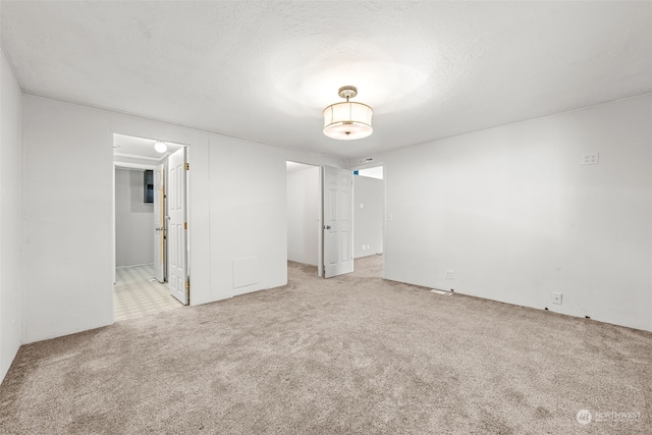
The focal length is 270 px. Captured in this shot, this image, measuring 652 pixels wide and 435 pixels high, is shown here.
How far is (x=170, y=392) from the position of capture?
1.85 meters

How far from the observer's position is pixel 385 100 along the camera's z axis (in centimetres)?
285

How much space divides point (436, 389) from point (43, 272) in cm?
374

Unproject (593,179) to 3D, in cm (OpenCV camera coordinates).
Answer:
(306, -43, 308)

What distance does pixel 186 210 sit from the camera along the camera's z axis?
3.75 m

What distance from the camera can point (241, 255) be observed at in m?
4.20

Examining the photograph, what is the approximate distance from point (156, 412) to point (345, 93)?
2853 millimetres

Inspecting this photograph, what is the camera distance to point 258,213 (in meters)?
4.40

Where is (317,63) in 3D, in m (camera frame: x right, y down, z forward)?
(-0.07, -1.24, 2.16)

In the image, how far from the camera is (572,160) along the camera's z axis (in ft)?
10.5

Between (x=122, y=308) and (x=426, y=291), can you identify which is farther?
(x=426, y=291)

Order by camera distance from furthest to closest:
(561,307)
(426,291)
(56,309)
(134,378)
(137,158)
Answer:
(137,158)
(426,291)
(561,307)
(56,309)
(134,378)

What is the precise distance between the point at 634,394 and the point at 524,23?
8.40 ft

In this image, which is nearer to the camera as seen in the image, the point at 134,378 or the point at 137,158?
the point at 134,378

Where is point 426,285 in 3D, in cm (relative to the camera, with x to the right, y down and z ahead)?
(171, 116, 457)

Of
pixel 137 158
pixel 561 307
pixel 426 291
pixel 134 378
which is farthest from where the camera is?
pixel 137 158

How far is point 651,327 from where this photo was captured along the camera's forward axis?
9.02 ft

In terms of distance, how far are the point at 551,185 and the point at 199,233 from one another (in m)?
4.64

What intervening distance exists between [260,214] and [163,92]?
2196mm

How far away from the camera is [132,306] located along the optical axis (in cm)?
372

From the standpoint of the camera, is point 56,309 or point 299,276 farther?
point 299,276

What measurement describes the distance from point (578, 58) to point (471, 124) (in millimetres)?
1572

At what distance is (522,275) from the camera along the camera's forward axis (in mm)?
3598
